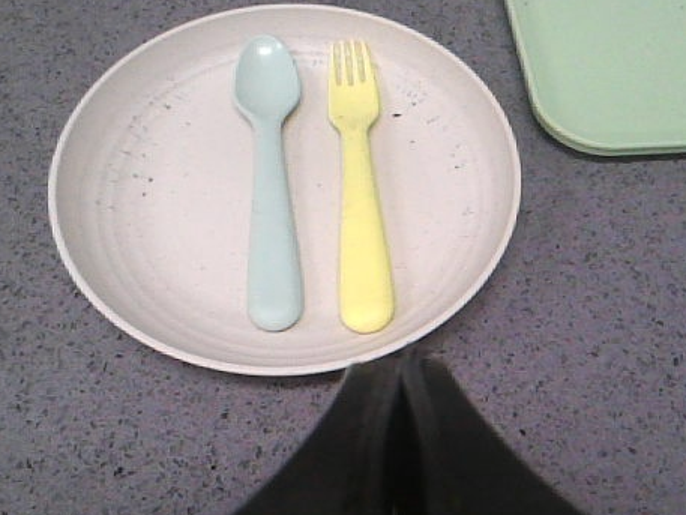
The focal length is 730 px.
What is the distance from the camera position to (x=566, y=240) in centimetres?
33.0

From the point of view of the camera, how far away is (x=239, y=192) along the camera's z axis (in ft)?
1.135

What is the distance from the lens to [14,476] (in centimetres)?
27.8

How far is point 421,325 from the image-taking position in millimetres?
288

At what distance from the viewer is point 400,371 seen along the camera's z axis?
0.385 feet

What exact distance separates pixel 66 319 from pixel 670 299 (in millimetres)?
255

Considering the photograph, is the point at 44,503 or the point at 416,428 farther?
the point at 44,503

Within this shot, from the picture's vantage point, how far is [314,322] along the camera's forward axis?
1.013 feet

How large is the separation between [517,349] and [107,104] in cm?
21.4

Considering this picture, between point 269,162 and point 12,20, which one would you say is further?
point 12,20

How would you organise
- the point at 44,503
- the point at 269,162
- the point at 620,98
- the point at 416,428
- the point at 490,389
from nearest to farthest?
1. the point at 416,428
2. the point at 44,503
3. the point at 490,389
4. the point at 269,162
5. the point at 620,98

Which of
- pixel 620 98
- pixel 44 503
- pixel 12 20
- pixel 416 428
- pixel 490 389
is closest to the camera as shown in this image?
pixel 416 428

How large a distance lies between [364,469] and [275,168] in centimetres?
26.5

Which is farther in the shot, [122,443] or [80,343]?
[80,343]

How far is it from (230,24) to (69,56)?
0.088m

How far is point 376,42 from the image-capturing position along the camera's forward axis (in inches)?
14.59

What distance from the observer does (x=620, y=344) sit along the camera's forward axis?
30.1cm

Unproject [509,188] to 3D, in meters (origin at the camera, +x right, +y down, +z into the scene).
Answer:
(0.073, -0.030, 0.316)

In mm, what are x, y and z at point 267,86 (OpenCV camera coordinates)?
(-36, -84, 361)

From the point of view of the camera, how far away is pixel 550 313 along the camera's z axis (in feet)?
1.020

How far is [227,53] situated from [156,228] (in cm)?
10.1

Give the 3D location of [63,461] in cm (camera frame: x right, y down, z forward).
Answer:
(-10.1, 7.4, 28.0)

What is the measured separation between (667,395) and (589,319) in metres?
0.043
